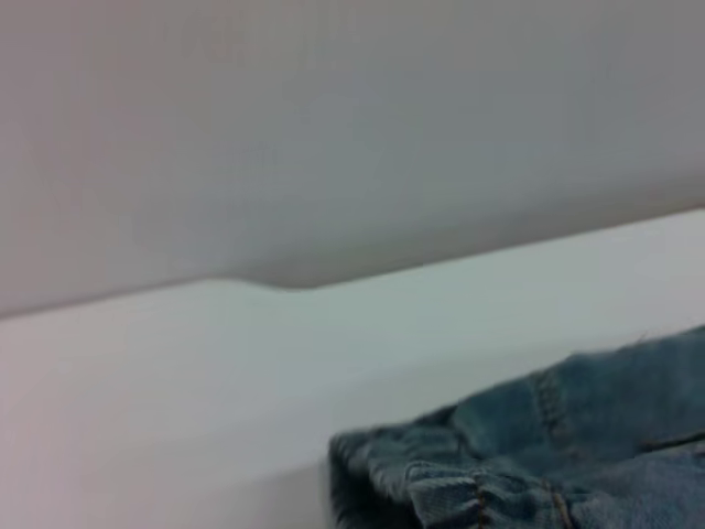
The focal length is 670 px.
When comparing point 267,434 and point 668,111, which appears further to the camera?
point 668,111

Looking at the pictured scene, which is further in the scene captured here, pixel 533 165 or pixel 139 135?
pixel 533 165

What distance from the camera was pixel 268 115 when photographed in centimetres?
33.7

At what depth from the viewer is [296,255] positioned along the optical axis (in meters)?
0.415

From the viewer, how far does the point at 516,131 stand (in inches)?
15.57

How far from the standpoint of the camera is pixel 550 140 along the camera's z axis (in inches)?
16.15

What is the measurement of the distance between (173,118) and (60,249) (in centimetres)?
10.1

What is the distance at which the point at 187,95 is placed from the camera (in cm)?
31.5

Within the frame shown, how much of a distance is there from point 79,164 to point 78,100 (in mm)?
36

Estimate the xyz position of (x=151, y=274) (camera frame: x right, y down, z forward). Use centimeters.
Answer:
(-11.3, 0.4, 39.4)

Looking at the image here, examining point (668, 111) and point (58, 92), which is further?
point (668, 111)

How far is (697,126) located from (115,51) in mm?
370

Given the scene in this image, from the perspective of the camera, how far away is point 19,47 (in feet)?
0.914

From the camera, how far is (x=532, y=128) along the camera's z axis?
1.304 feet

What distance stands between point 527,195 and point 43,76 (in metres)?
0.291

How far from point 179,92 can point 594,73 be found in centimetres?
23.1

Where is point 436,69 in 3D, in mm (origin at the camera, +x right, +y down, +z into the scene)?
(47, -102, 347)

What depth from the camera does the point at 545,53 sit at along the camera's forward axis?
0.361m

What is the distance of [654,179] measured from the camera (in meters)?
0.471

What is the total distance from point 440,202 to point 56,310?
0.238 metres

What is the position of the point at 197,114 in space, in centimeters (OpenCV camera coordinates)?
(-7.1, -7.4, 32.4)
